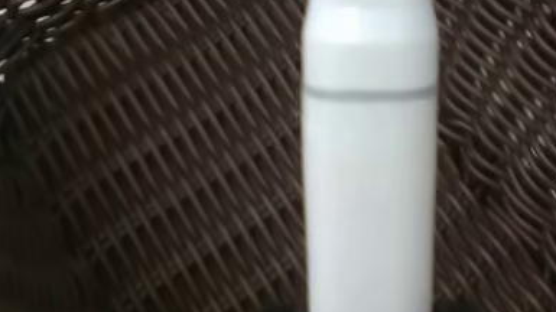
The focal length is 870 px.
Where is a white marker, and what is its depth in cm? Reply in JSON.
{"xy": [370, 23], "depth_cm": 9.4}
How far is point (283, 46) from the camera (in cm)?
31.2
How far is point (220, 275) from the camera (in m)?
0.280
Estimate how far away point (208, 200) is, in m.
0.292
